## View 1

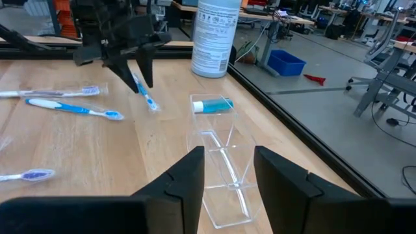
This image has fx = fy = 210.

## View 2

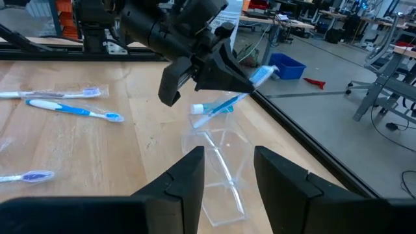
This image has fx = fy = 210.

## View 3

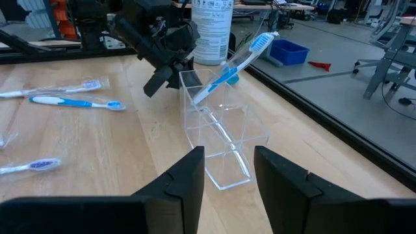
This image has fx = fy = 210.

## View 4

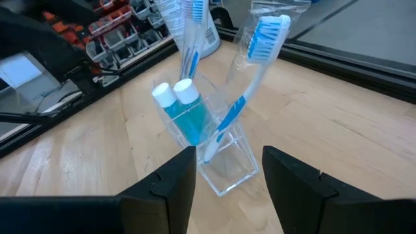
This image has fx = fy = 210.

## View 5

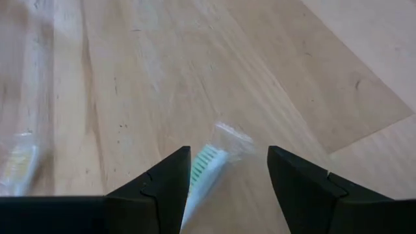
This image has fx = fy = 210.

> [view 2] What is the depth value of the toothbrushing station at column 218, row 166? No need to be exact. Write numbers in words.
Thirty-three centimetres.
